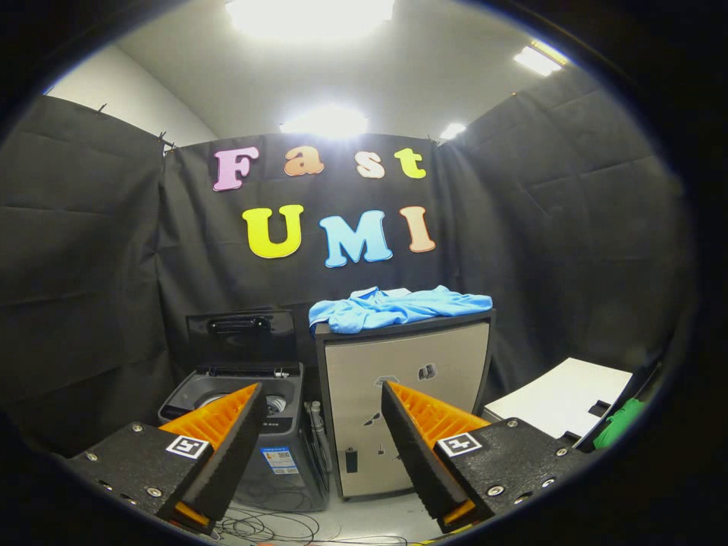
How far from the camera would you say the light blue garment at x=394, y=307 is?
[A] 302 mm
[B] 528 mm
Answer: B
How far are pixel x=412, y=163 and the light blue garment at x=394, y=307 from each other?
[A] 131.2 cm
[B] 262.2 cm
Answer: A
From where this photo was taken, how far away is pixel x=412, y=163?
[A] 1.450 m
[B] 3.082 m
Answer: A
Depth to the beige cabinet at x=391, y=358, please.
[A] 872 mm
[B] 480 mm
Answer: B
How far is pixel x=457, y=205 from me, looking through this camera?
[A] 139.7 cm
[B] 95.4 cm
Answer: A
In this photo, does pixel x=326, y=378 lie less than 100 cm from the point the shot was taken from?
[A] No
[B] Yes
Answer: B
